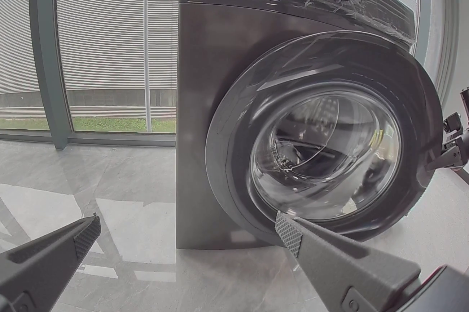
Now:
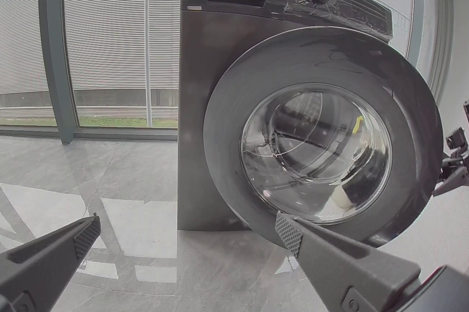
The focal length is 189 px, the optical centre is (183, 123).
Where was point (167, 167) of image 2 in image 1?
[166, 176]
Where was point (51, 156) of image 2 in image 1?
[44, 162]
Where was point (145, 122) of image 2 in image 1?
[144, 123]
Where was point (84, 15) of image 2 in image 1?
[81, 15]
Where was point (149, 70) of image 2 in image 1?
[147, 72]
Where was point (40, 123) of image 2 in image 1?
[34, 126]
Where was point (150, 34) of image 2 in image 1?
[150, 32]
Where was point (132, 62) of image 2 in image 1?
[129, 64]
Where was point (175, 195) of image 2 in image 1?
[173, 207]
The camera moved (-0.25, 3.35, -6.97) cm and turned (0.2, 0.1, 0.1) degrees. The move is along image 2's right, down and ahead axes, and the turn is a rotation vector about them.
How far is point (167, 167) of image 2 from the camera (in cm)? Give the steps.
Same point in image 1: (166, 176)
Lens distortion: small
With the camera's turn undone = (166, 176) rotated by (-0.2, -0.1, -0.1) degrees = (166, 177)
Parallax in y = 177 - 167 = 10 px
Pixels from centre = 177 - 123 = 54 px
Depth = (focal length * move down - pixels from centre * move ahead) / parallax = (189 * 3.35 - 54 * (-6.97)) / 10 = (633.15 - (-376.38)) / 10 = 1009.53 / 10 = 101.0 cm
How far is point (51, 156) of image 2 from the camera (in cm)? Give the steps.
Same point in image 1: (44, 162)
Lens distortion: too large to triangulate
Depth by eye ≈ 103.3 cm
